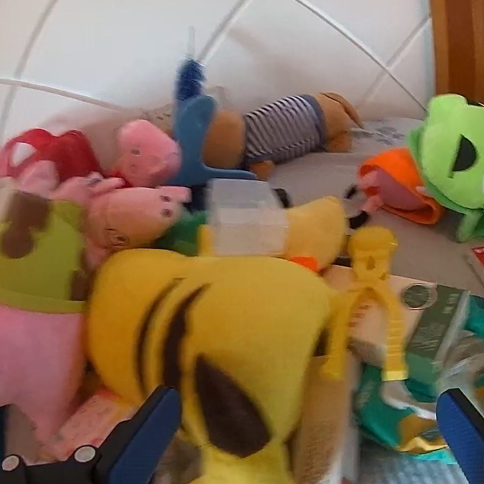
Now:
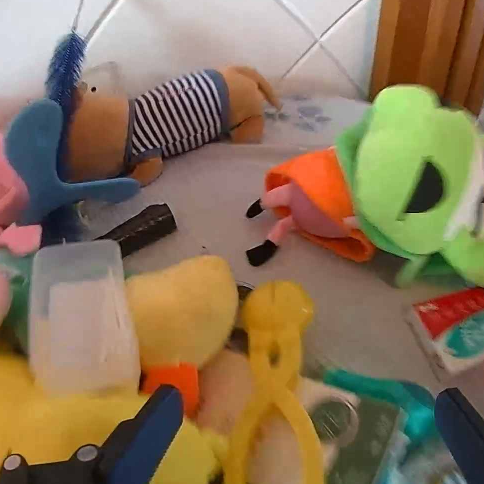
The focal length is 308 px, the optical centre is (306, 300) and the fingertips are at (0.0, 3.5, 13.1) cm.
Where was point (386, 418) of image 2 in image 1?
[456, 294]
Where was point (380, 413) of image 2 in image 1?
[451, 293]
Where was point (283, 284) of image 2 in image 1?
[376, 227]
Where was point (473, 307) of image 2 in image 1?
out of view
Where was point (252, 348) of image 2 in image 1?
[355, 260]
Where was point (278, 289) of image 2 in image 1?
[373, 229]
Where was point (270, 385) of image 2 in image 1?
[367, 278]
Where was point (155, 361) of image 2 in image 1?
[290, 253]
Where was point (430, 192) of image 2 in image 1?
[467, 156]
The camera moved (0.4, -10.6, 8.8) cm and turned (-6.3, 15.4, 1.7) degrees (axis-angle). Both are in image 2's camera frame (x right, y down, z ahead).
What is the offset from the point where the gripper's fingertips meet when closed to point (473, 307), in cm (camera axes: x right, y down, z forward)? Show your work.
In image 1: out of view, so can't triangulate
Depth by eye ≈ 26.3 cm
Right of the camera ≈ 16.0 cm
Down from the camera ≈ 0.7 cm
Offset = (right, down, depth) - fingertips = (16.0, 0.7, 26.3) - (0.0, 3.5, 13.1) = (16.0, -2.8, 13.2) cm
If I closed now, would that point be between the fingertips? no
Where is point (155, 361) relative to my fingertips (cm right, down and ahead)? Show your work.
In image 1: (290, 253)
Lens distortion: large, but it mostly cancels out here
Corrected for the turn = (290, 253) rotated by (6.3, -15.4, -1.7) degrees = (200, 216)
Shift in y = 216 - 361 = -145 px
Pixels from centre = 216 - 300 = -84 px
Depth = (focal length · move down - pixels from centre · move ahead) / shift = (308 · (-10.6) - (-84) · 8.8) / (-145) = (-3264.8 - (-739.2)) / (-145) = -2525.6 / (-145) = 17.4 cm
Right of the camera ≈ -9.5 cm
Down from the camera ≈ 3.8 cm
Offset = (right, down, depth) - fingertips = (-9.5, 3.8, 17.4) - (0.0, 3.5, 13.1) = (-9.5, 0.3, 4.3) cm
If I closed now, would that point be between the fingertips? no
